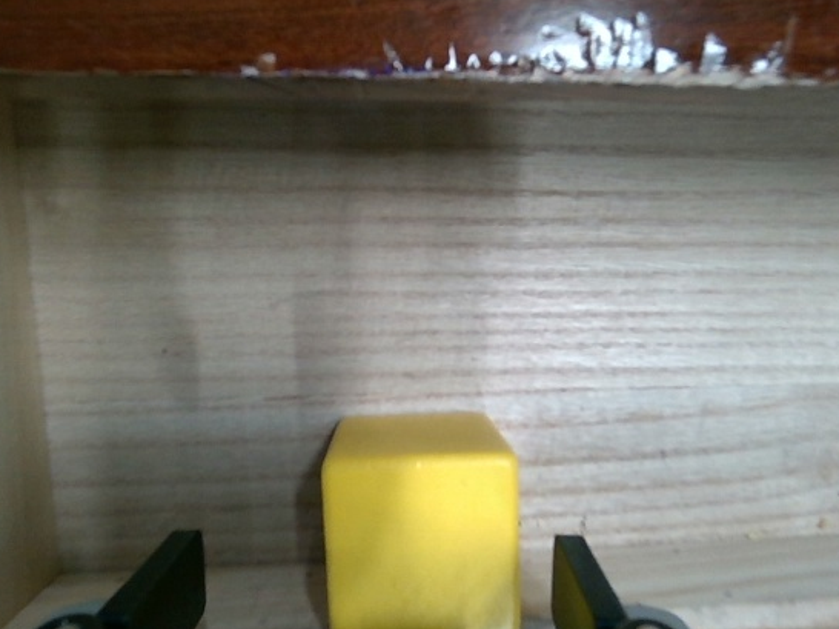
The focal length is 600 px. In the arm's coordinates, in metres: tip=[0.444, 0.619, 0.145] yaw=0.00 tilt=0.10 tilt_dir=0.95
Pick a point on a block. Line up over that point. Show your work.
Block: at (420, 546)
Going straight down, the gripper lands at: (384, 549)
Gap right in the picture ≈ 0.009 m
Gap up in the picture ≈ 0.004 m
Picture right, in the arm's axes = (cos(yaw), sin(yaw)) = (cos(0.00), sin(0.00)) = (1.000, 0.000)
Picture up, in the arm's axes = (-sin(yaw), cos(yaw)) = (0.000, 1.000)
Move = gap right × picture right + gap up × picture up = 0.009 × (1.000, 0.000) + 0.004 × (0.000, 1.000) = (0.009, 0.004) m
Target = tip + move = (0.444, 0.619) + (0.009, 0.004) = (0.453, 0.623) m
Distance to move = √(0.009² + 0.004²) = 0.010 m
Lined up before the move (within 0.02 m)? 0.010 < 0.02, so yes
